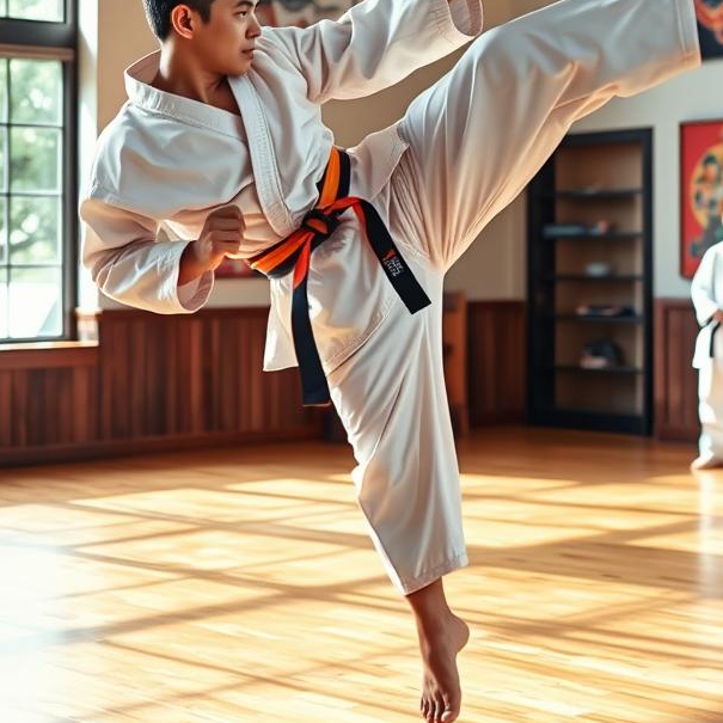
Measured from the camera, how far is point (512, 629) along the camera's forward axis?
3977mm

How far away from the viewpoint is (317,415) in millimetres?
8635

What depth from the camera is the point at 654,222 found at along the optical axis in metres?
8.47

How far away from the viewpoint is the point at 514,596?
4379 millimetres

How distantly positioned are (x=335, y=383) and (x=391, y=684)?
99 cm

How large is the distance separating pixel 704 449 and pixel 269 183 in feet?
16.5

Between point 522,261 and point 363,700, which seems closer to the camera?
point 363,700

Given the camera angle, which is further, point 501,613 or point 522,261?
point 522,261

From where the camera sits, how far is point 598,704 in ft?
10.7

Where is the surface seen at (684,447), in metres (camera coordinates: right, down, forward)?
(1.68, 0.45, 8.15)

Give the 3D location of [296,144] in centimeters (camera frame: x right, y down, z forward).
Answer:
(-11, -37, 270)

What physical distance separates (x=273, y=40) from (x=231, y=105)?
0.18 meters

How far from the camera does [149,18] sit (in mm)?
2776

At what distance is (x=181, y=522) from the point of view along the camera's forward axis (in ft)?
19.1

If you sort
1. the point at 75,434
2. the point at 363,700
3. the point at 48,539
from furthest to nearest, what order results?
the point at 75,434, the point at 48,539, the point at 363,700

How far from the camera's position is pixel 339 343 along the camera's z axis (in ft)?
8.91

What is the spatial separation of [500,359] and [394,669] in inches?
226

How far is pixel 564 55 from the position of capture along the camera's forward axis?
8.55ft

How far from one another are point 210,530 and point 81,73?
3069 millimetres

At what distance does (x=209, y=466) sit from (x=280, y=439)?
1.03 m

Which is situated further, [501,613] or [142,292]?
[501,613]

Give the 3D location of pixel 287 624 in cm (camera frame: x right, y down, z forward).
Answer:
(-19, 67, 410)

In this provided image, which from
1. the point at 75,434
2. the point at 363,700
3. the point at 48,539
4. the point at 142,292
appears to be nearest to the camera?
the point at 142,292
